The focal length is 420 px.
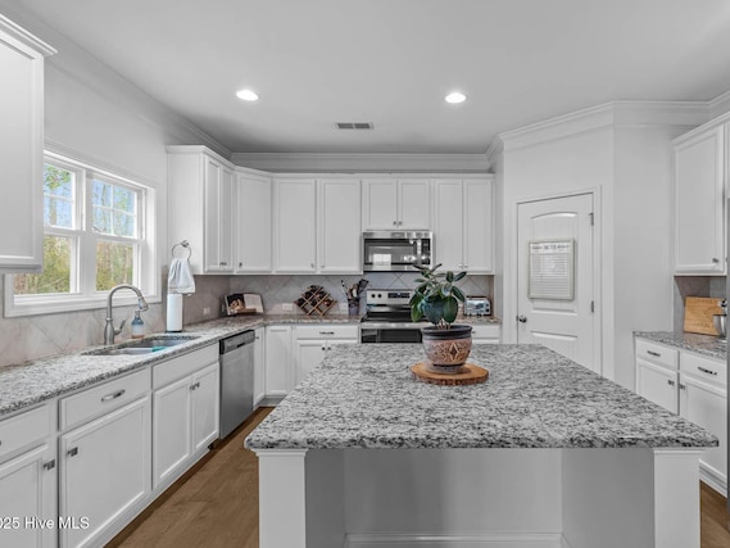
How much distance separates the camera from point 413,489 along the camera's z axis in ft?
5.78

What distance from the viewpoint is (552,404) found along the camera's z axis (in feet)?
4.17

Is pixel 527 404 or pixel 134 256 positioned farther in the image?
pixel 134 256

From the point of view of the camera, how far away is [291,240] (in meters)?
4.59

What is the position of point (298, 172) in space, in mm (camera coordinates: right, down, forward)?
(-748, -1145, 4837)

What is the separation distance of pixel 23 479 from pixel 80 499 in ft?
1.20

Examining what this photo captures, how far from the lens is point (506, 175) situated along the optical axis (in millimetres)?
4009

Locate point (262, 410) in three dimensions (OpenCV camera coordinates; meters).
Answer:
(-1.01, 1.34, 4.23)

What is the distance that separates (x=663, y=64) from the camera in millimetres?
2671

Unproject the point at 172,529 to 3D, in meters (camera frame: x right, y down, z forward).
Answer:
(-1.01, 1.35, 2.29)

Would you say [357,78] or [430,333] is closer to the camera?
[430,333]

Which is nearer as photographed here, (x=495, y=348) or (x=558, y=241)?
(x=495, y=348)

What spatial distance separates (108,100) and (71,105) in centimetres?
35

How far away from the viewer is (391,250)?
448cm

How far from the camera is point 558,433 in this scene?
3.42 ft

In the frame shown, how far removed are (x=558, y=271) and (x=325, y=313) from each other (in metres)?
2.48

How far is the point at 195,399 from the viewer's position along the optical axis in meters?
2.95

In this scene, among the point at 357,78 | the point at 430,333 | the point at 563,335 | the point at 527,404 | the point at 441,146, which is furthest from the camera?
the point at 441,146

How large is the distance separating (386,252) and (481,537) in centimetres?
306

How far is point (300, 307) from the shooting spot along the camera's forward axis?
4855 mm

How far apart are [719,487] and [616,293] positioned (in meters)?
1.41

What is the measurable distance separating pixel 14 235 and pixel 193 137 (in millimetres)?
2470

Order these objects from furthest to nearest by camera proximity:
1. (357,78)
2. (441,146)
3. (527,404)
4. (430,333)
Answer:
(441,146), (357,78), (430,333), (527,404)
